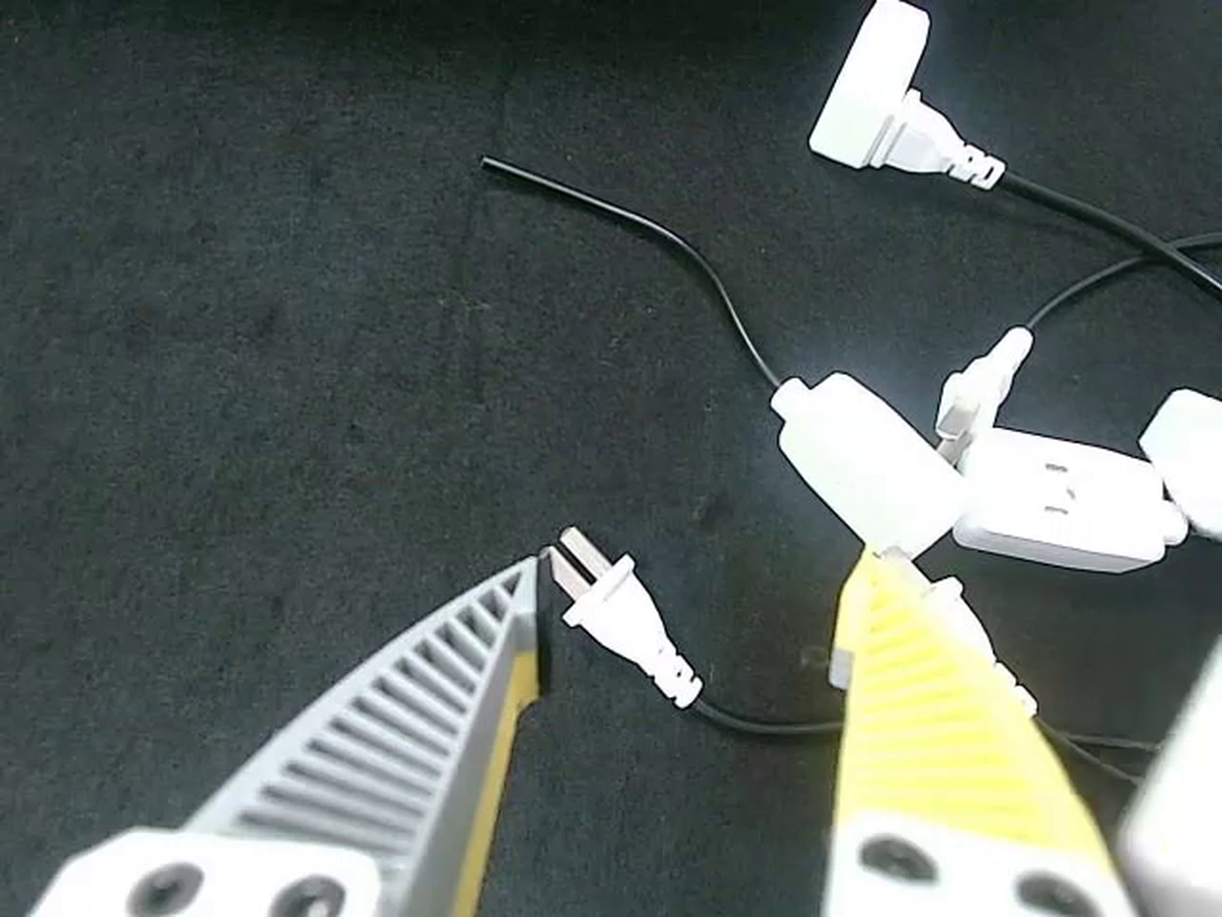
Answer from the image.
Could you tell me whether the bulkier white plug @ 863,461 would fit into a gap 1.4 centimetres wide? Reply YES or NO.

NO

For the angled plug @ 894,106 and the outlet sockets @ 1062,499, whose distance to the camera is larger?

the angled plug

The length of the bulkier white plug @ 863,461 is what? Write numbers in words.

six centimetres

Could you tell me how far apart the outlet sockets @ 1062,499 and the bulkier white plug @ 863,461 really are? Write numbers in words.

five centimetres

